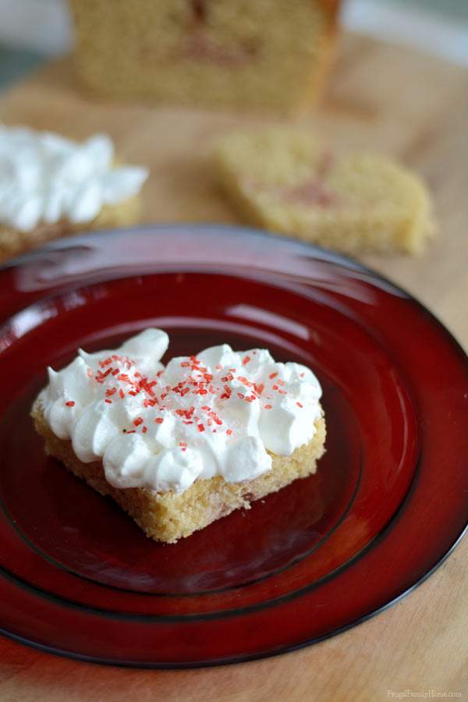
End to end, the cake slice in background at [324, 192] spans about 10.8 centimetres.
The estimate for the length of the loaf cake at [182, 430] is 9.8 centimetres.
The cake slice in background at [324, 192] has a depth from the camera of 64.1 centimetres.
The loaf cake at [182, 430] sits 44.9 centimetres from the camera.
